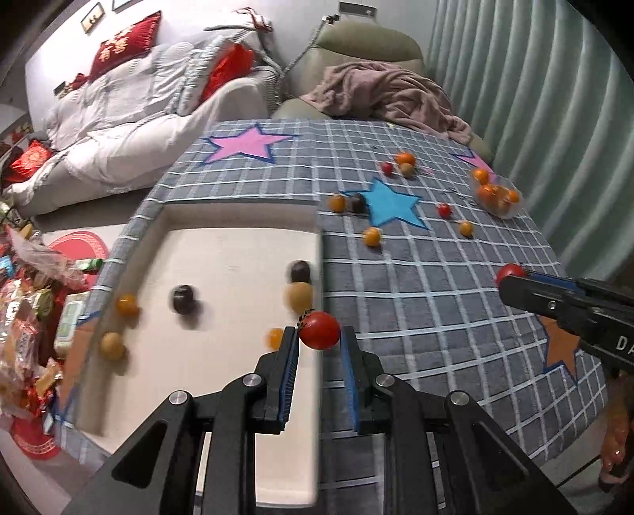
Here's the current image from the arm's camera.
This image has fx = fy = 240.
1. Find the distance between the point at [253, 212] and the camera. [meters] Roughly is fine. Return JSON.
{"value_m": 0.28}
2. Tell me the distance from the viewpoint to the point at [268, 410]. [meters] Roughly is fine. Return JSON.
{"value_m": 0.07}
3. What's the straight distance from the point at [253, 212] over to the point at [336, 171]? [meters] Roughly is fine. Return JSON.
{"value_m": 0.18}
4. Camera-to-point at [285, 469] range? [meters] Roughly is fine. Return JSON.
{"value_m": 0.14}
5. If you measured from the camera, would the point at [154, 172] or the point at [336, 171] be closer? Return JSON.
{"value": "point at [336, 171]"}
6. how far away is the point at [273, 128] from the camera in this shot
[meters] Roughly is fine. Return JSON.
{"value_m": 0.52}
7. What distance separates the point at [154, 172] from the point at [368, 243]? [meters] Roughly is fine. Return JSON.
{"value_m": 1.16}
